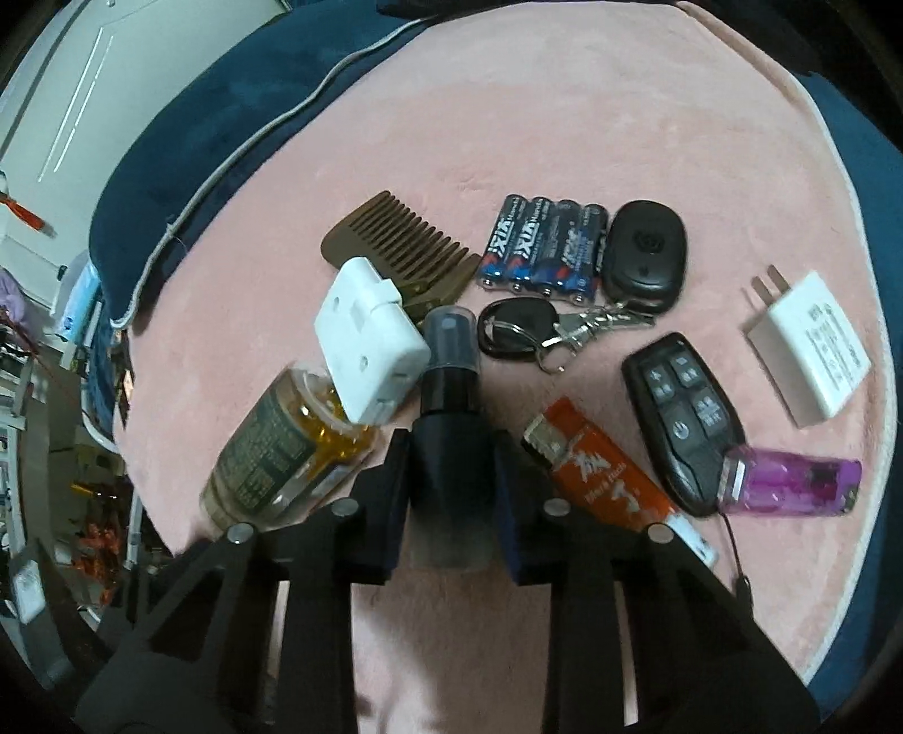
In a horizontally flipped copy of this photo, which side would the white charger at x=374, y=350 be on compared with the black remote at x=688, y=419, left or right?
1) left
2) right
2
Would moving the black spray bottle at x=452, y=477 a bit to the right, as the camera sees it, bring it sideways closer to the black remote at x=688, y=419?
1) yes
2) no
1
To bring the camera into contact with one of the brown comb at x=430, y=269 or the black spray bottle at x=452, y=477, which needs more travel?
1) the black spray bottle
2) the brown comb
2
